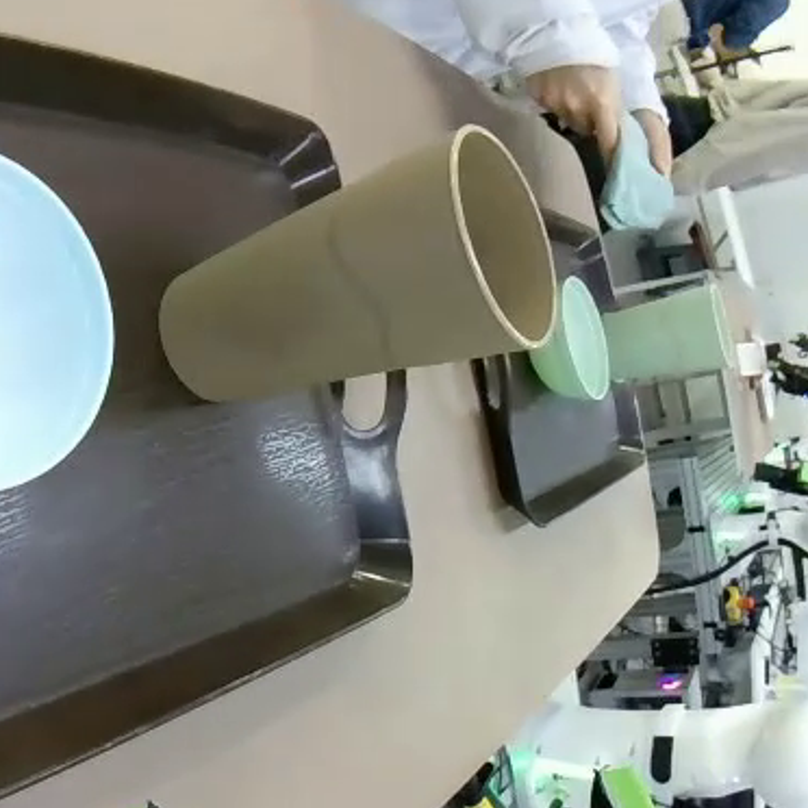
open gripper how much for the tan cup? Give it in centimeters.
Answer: Probably around 7.6 cm.
